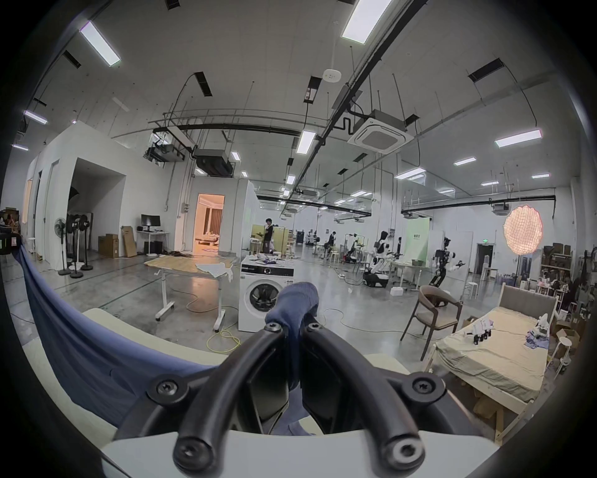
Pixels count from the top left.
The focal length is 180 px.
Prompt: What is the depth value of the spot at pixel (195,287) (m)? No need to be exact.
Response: 3.0

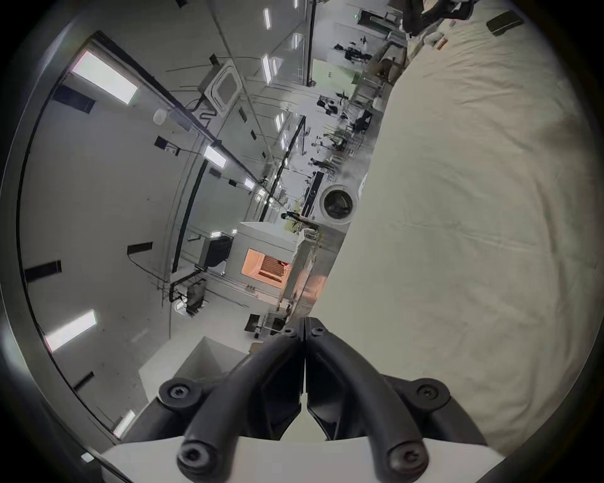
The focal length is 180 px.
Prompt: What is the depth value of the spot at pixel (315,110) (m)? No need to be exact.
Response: 5.8

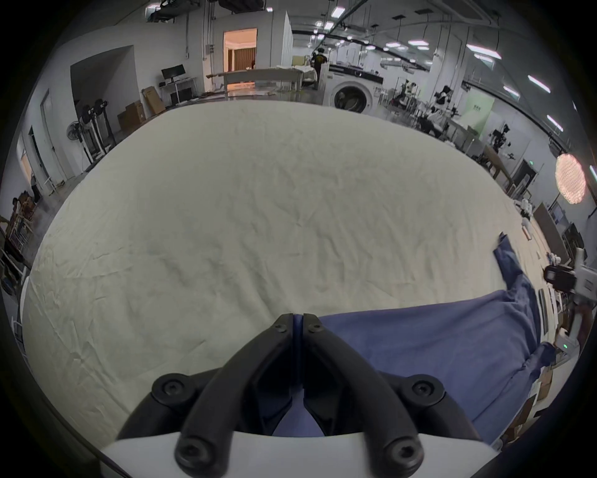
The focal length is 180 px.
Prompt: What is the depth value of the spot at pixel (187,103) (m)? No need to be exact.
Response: 3.3

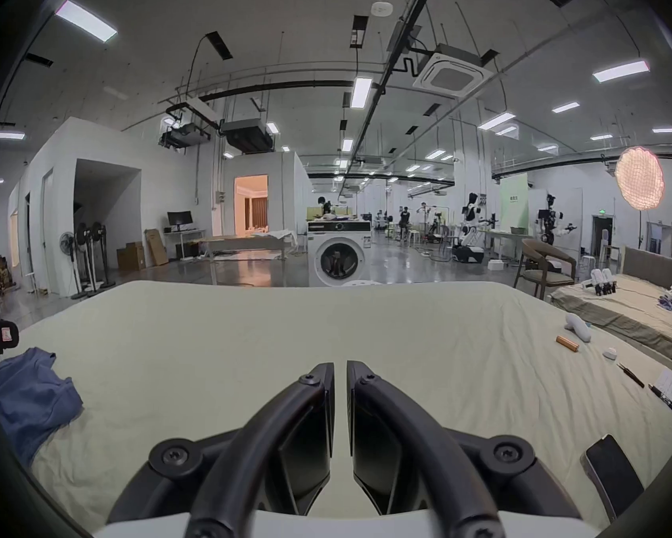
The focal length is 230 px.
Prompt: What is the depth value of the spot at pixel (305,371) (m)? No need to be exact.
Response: 0.4

